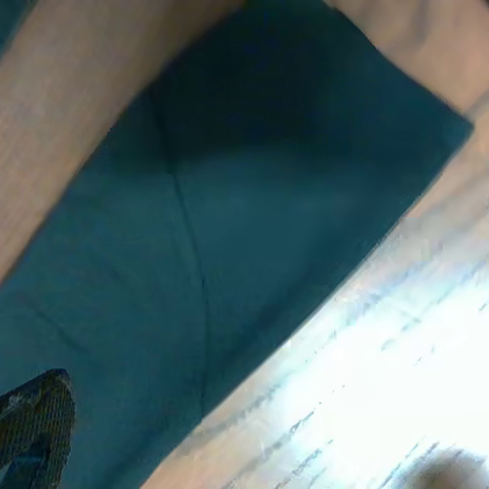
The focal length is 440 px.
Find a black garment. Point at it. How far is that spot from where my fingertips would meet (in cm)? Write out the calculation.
Where the fingertips would meet: at (285, 404), depth ~ 9.5 cm
Black garment: at (261, 167), depth ~ 20.1 cm
Ahead = object depth - fingertip depth = 20.1 - 9.5 = 10.6 cm
Right of the fingertips ~ -1.1 cm
Down from the fingertips ~ -6.9 cm
Straight-line distance = sqrt(ahead**2 + right**2 + down**2) = sqrt(10.6**2 + (-1.1)**2 + (-6.9)**2) = 12.7 cm
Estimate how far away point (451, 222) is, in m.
0.193
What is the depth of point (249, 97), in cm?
19.7
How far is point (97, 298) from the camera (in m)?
0.224
